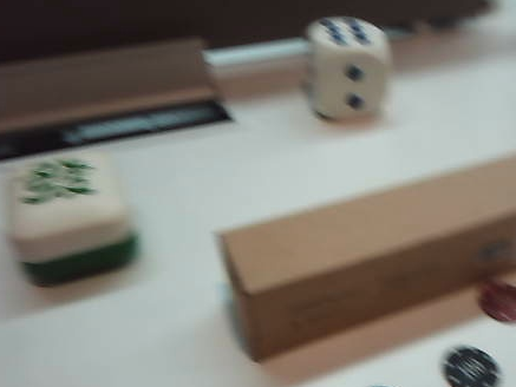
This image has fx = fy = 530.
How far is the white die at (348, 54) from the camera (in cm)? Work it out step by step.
Physical size ≈ 10.8 cm
Edge pixels: (346, 18), (352, 116)
Size in the image = √((352 − 346)² + (116 − 18)²) = 98 px
Distance from the camera = focal length × physical size ÷ size in the image = 530 × 10.8 ÷ 98 = 58.4 cm
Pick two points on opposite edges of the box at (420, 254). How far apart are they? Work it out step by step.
Physical size ≈ 8.9 cm
Edge pixels: (401, 185), (432, 298)
Size in the image = √((432 − 401)² + (298 − 185)²) = 117 px
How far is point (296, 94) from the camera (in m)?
0.642
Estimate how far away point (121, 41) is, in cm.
61.8
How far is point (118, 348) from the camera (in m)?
0.377
